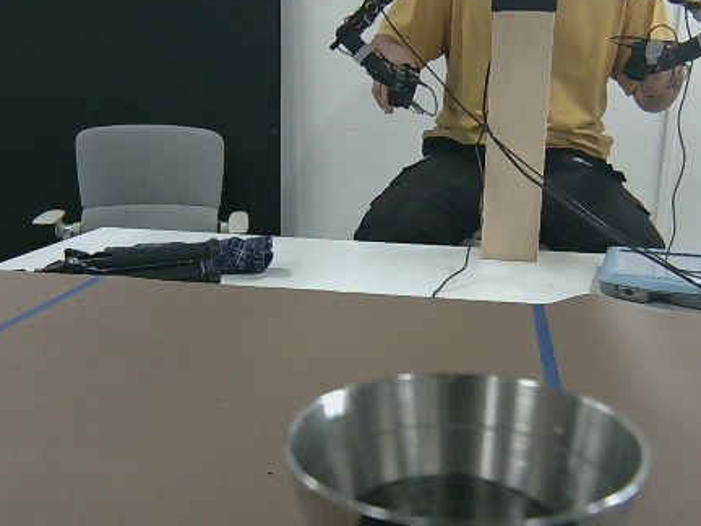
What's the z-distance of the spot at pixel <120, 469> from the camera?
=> 0.37 m
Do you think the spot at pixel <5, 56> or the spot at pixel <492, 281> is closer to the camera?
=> the spot at pixel <492, 281>
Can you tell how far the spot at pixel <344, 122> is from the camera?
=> 2.57 m
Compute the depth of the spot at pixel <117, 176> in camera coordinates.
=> 2.36 m
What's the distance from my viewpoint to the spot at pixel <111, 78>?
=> 2.45 m
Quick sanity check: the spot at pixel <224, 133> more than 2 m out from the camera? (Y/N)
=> Y
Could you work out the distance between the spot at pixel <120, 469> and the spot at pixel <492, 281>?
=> 0.81 m
